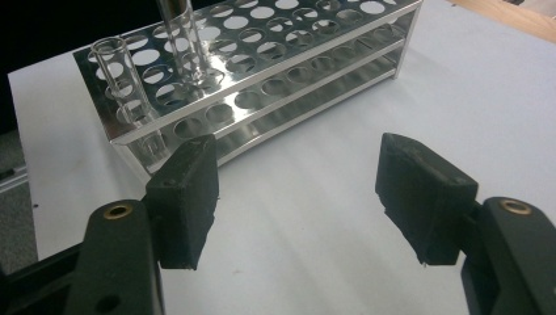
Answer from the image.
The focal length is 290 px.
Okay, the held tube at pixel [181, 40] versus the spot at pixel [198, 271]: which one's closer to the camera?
The held tube at pixel [181, 40]

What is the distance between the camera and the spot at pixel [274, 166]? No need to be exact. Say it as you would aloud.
Twenty-two centimetres

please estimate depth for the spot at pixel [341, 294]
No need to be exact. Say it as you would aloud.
Sixteen centimetres

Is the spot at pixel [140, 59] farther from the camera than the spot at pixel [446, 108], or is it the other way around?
The spot at pixel [446, 108]

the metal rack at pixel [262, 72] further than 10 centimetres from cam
Yes

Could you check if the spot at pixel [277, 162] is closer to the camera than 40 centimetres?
Yes

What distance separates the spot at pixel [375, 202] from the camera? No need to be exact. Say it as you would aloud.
Twenty centimetres

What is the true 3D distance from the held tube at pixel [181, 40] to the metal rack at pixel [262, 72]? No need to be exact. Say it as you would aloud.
Five centimetres

